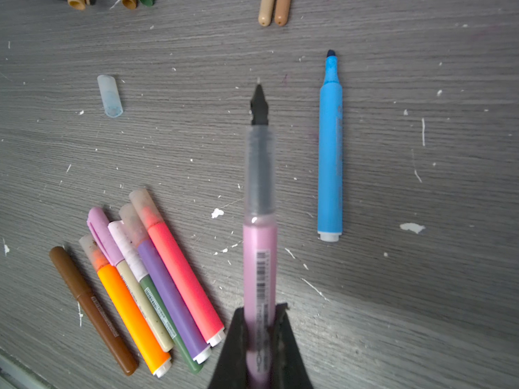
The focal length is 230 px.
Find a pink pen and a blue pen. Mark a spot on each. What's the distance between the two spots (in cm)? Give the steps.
Pink pen: pixel (260, 229), depth ≈ 7.2 cm
Blue pen: pixel (330, 169), depth ≈ 15.0 cm
Difference in the image plane ≈ 5.1 cm
Depth difference = 15.0 - 7.2 = 7.8 cm
Straight-line distance = sqrt(difference in the image plane^2 + depth difference^2) = sqrt(5.1^2 + 7.8^2) = 9.3 cm
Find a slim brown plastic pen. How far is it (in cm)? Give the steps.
Location: (62, 261)
Edges: (53, 248), (133, 372)
Span in pixels = sqrt((133 - 53)^2 + (372 - 248)^2) = 148 px
Actual span ≈ 13.7 cm
Depth = focal length * actual span / span in pixels = 230 * 13.7 / 148 = 21.3 cm
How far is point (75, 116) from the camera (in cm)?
25.3
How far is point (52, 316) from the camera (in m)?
0.240
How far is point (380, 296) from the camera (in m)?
0.147
